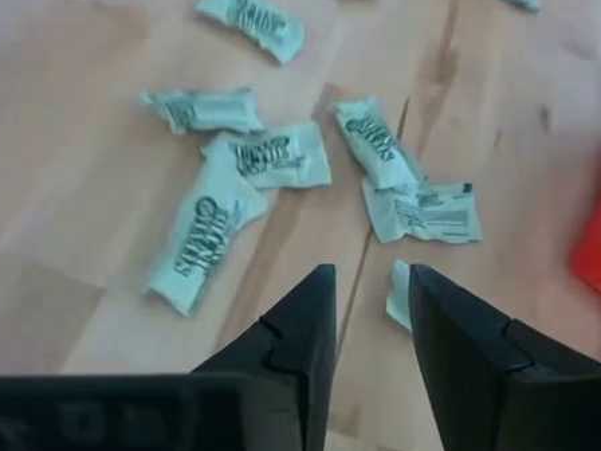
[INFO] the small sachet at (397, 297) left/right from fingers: Right 1.3 cm.
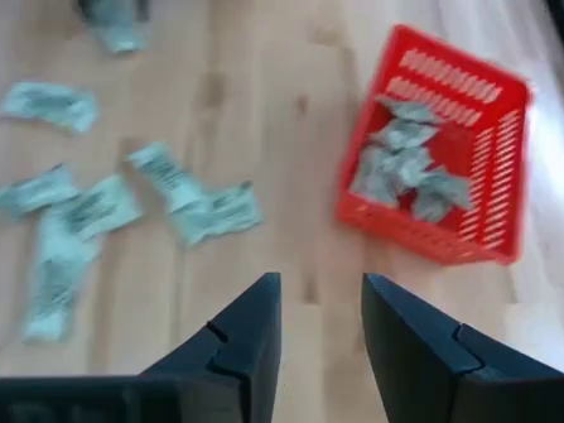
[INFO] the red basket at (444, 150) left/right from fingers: Right 11.0 cm.
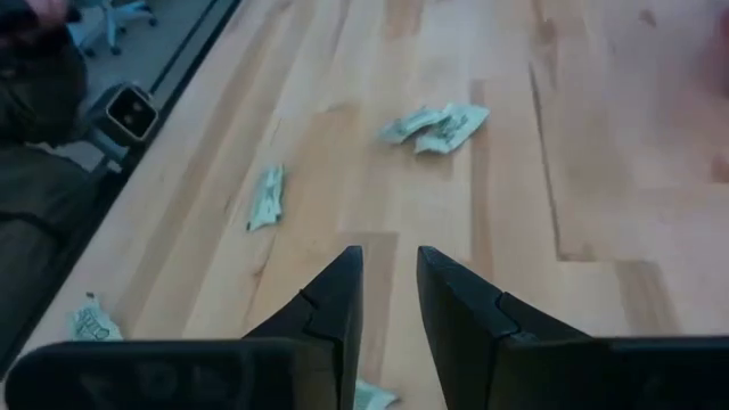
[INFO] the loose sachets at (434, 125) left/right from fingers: Right 4.2 cm.
